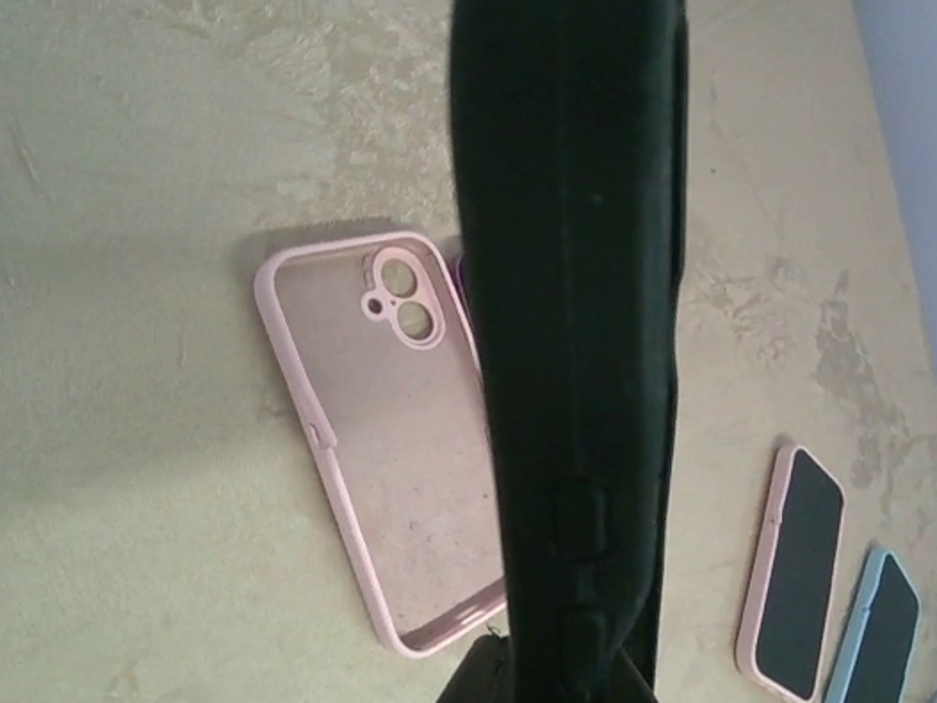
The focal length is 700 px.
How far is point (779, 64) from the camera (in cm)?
52.2
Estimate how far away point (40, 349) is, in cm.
19.3
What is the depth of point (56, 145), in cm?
20.2
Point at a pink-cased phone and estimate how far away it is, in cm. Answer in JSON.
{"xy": [811, 591], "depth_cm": 43.4}
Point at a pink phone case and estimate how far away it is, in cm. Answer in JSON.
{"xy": [782, 463], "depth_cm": 43.7}
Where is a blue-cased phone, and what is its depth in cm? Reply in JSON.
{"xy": [879, 645], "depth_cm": 48.9}
